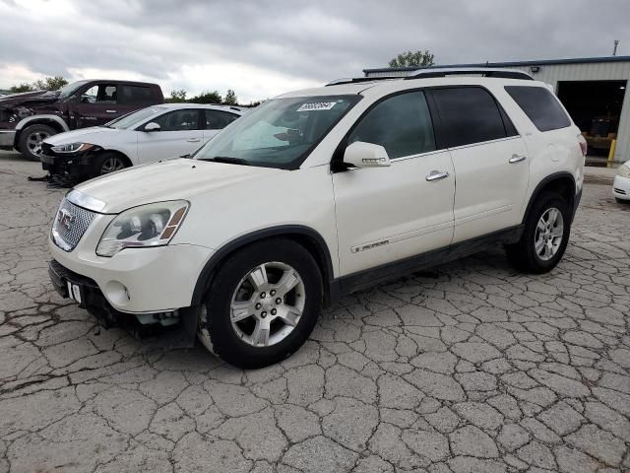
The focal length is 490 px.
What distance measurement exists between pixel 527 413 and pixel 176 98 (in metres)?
28.6

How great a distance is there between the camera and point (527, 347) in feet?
10.9

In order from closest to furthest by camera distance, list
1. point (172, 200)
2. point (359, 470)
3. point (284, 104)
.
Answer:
point (359, 470)
point (172, 200)
point (284, 104)

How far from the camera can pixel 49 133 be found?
11.3 metres

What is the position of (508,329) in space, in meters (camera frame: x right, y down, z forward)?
(1.42, 0.68, 3.59)

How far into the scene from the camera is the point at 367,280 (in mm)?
3408

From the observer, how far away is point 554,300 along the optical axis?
13.6ft

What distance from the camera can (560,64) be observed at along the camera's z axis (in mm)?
20359

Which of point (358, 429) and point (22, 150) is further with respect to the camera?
point (22, 150)

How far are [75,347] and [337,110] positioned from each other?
2.41m

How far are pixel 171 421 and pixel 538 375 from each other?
2.14m

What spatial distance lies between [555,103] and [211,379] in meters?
4.08

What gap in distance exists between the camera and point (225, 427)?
2496 mm

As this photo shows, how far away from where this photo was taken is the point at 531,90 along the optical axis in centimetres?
458

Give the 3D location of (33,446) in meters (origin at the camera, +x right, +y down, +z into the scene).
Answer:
(-1.34, 1.01, 2.34)

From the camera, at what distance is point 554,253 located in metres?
4.77

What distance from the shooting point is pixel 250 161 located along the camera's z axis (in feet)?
11.1

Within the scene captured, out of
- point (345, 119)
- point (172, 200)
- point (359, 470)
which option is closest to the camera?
point (359, 470)

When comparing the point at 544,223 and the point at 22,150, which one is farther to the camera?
the point at 22,150

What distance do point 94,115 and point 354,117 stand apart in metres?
10.1

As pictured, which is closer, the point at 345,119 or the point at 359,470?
the point at 359,470

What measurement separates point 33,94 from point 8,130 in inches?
49.1

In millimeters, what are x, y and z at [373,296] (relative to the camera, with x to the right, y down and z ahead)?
(504, 513, 4215)
